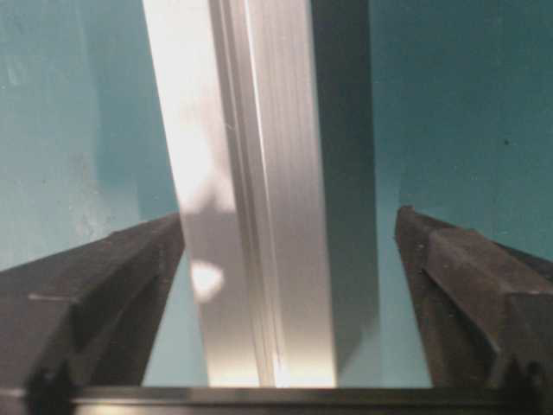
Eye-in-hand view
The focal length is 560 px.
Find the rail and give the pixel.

column 259, row 189

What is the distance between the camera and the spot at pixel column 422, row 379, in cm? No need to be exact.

Roughly 19 centimetres from the viewpoint.

